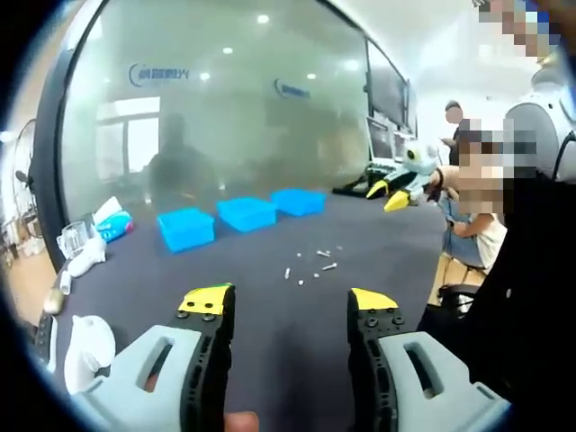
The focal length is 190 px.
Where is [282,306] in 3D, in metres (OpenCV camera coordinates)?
(-0.015, 0.125, 0.221)

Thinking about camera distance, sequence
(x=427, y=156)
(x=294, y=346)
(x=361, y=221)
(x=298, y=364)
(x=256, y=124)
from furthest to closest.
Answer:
(x=256, y=124)
(x=361, y=221)
(x=427, y=156)
(x=294, y=346)
(x=298, y=364)

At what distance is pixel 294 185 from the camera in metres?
0.96

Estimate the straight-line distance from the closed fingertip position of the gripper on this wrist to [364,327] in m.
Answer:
0.07

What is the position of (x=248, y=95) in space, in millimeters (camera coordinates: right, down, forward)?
(-187, -470, 681)

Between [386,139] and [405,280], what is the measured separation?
3.290 feet

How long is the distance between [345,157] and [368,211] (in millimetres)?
703

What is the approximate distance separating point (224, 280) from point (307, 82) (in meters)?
1.01

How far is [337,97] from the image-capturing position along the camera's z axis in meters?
1.06

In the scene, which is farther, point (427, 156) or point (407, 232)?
point (407, 232)

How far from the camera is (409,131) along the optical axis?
1.30 m

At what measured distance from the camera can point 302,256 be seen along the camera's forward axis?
1.149 feet

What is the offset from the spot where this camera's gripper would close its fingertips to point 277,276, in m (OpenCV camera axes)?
(-0.023, 0.056, 0.162)

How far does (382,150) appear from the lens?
95.0 cm

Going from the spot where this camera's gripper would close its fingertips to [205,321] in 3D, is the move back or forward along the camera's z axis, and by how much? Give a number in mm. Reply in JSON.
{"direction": "back", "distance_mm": 58}

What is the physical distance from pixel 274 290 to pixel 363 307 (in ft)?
0.64

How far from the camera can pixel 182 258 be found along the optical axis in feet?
1.07

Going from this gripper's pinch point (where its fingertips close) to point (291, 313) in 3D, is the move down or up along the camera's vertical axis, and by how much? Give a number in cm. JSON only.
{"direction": "down", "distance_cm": 7.7}

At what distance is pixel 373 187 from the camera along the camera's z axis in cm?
39.0

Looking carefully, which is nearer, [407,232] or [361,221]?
[407,232]

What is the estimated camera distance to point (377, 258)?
326 millimetres

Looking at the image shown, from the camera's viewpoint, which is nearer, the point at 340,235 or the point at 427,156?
the point at 427,156

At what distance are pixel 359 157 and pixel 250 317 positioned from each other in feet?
4.50

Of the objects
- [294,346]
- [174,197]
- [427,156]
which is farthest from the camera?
[174,197]

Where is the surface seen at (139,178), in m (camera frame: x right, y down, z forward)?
(-0.509, -0.100, 0.475)

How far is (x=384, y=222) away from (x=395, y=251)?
7.16 inches

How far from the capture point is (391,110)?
863 mm
